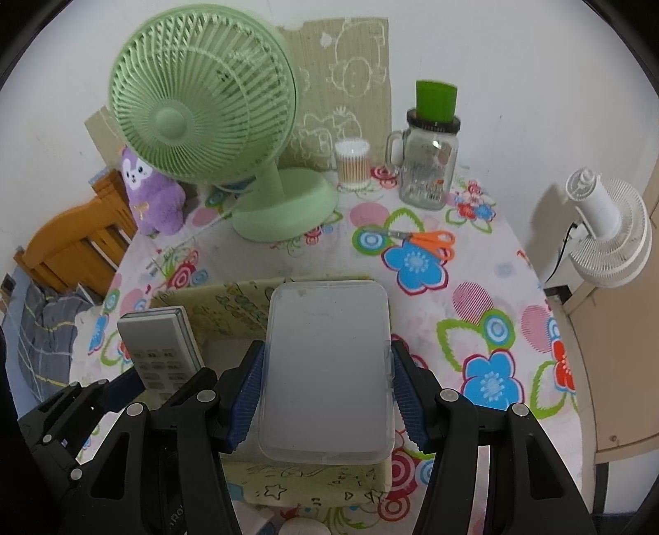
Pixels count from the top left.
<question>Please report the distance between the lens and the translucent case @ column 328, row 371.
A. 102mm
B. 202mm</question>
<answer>A</answer>
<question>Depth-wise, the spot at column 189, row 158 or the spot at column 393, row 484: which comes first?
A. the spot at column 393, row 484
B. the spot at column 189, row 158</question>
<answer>A</answer>
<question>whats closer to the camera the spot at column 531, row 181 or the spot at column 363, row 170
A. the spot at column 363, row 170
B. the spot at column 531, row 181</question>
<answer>A</answer>
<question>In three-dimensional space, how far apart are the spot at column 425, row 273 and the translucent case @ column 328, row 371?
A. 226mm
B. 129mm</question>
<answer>A</answer>
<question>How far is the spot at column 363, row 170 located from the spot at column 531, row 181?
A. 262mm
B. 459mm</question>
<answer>B</answer>
